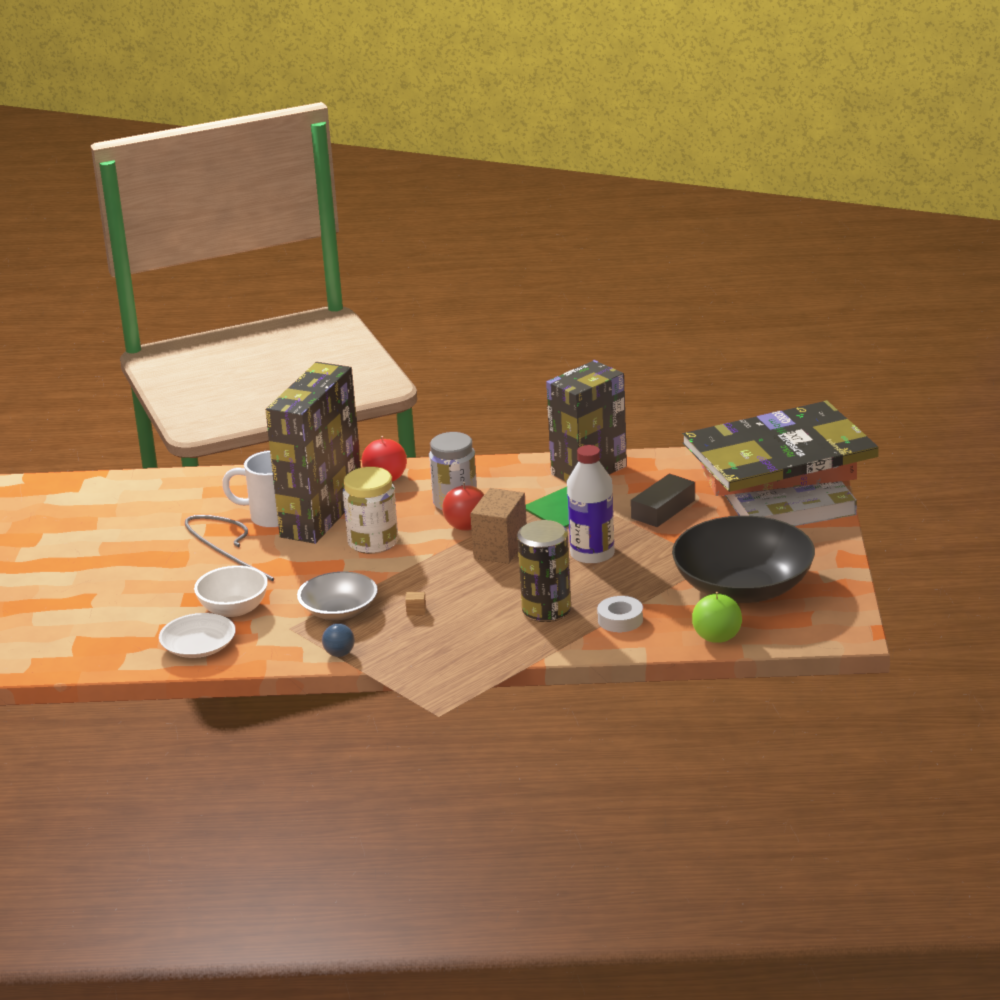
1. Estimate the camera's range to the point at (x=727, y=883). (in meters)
3.69m
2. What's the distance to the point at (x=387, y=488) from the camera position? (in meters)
3.35m
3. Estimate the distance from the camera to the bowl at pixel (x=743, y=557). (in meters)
3.31m
